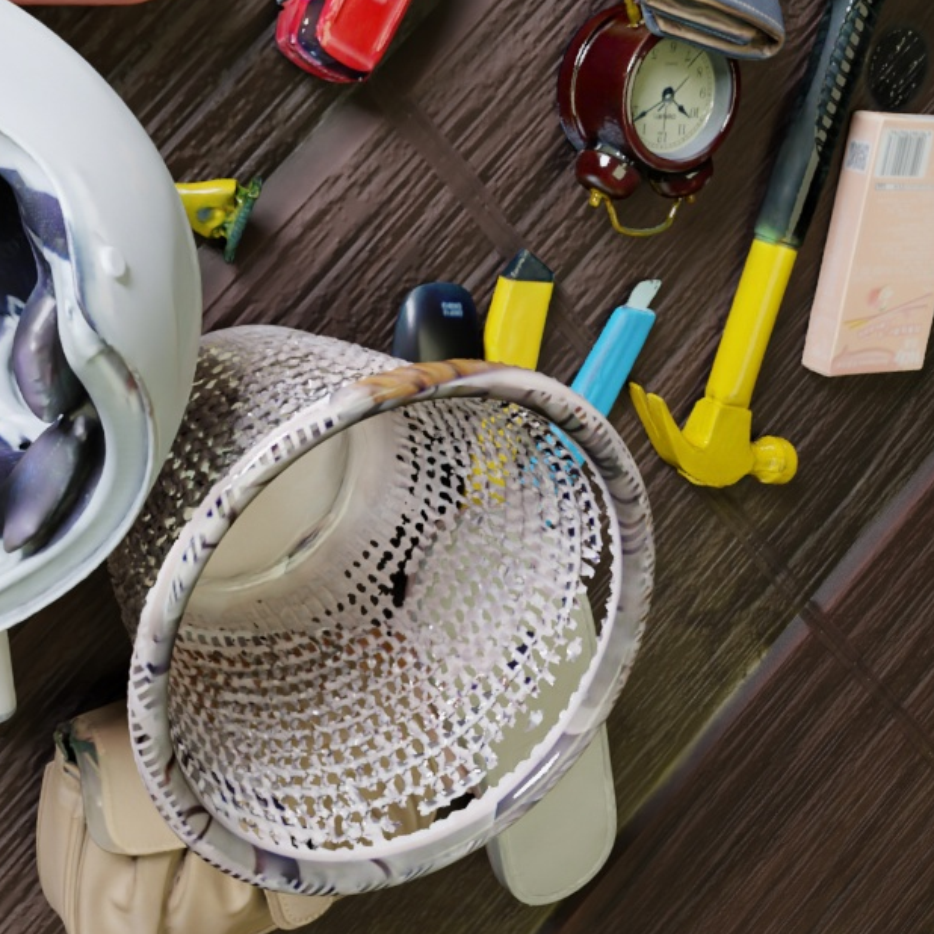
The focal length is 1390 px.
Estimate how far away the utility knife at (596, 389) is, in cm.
77.0
